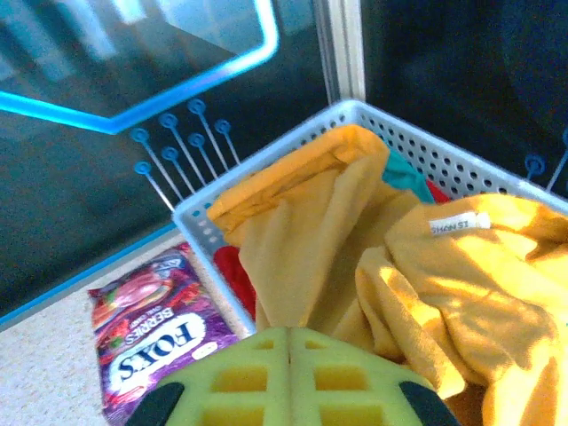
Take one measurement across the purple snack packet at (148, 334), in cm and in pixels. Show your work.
Real span ≈ 12.1 cm
Endpoints: (99, 361), (211, 301)
Span in the image = √((211 − 99)² + (361 − 301)²) = 127 px
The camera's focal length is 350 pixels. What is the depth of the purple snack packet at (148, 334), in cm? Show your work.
Depth = focal length × real span ÷ span in the image = 350 × 12.1 ÷ 127 = 33.3 cm
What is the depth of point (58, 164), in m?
0.373
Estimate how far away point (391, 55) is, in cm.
39.2
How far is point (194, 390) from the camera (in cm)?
6.1
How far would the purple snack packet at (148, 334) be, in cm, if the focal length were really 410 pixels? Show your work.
Depth = focal length × real span ÷ span in the image = 410 × 12.1 ÷ 127 = 39.1 cm
